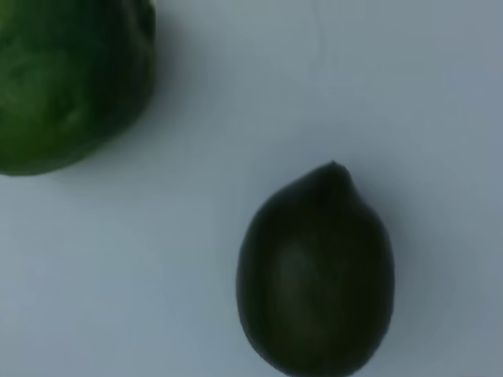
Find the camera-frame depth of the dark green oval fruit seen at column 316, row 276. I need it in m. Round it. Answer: Approximately 0.21 metres
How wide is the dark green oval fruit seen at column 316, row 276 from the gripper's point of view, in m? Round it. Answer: Approximately 0.06 metres
